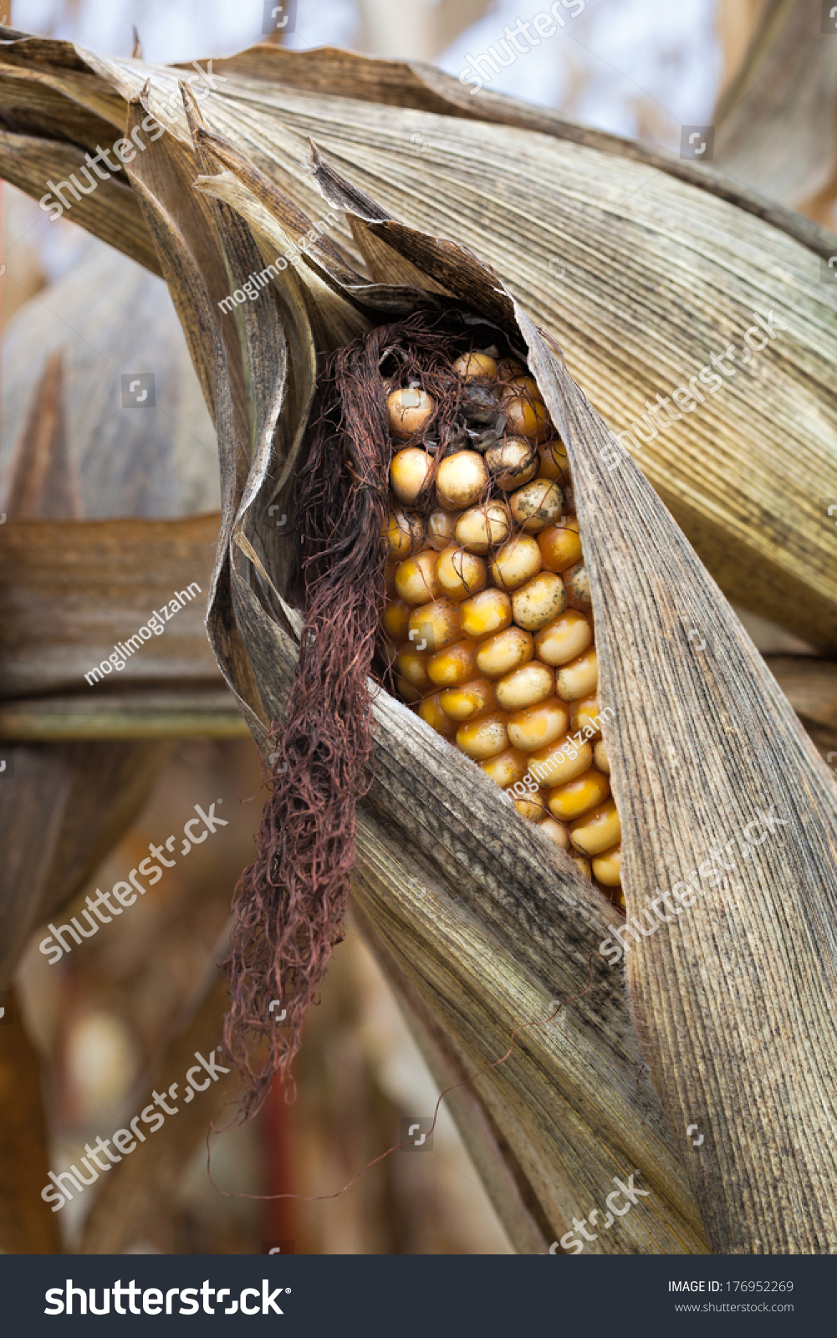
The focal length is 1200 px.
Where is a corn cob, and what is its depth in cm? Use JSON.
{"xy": [497, 599], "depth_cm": 18.6}
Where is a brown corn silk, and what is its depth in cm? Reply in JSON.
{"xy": [323, 702], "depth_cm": 17.7}
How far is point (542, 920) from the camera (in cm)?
18.1
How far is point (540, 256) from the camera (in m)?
0.228
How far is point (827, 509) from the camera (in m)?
0.245
